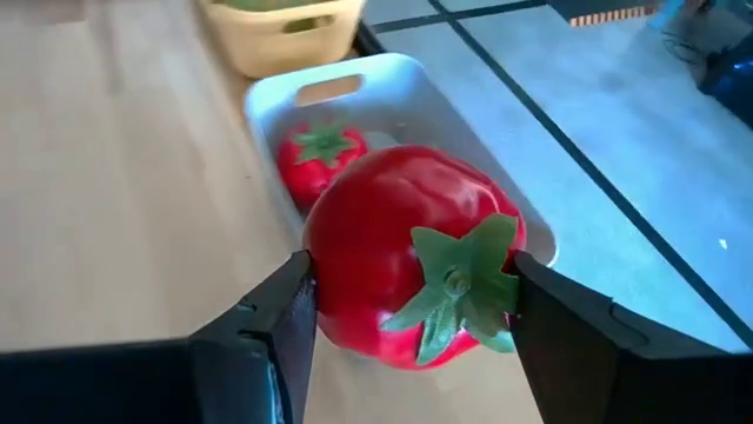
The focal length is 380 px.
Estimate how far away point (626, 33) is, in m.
2.002
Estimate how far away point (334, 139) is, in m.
0.257
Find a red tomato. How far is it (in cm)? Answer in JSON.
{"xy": [414, 233], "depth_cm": 9.2}
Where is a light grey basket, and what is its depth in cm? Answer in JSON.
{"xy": [393, 104], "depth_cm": 31.2}
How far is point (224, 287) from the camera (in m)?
0.249
